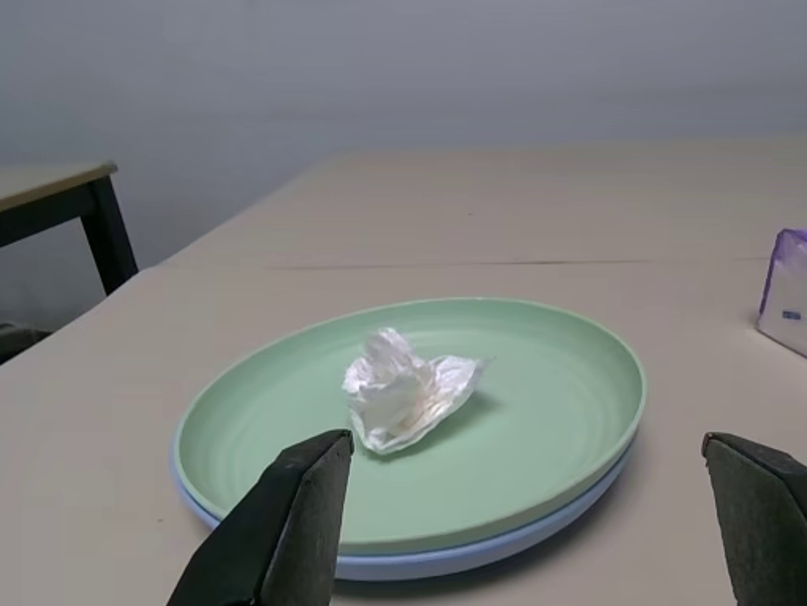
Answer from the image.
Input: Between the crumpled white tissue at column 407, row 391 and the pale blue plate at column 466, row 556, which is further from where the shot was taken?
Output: The crumpled white tissue.
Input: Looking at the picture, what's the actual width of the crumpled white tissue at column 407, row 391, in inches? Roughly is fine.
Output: 2 inches.
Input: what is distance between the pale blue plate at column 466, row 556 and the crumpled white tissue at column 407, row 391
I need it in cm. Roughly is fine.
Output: 8 centimetres.
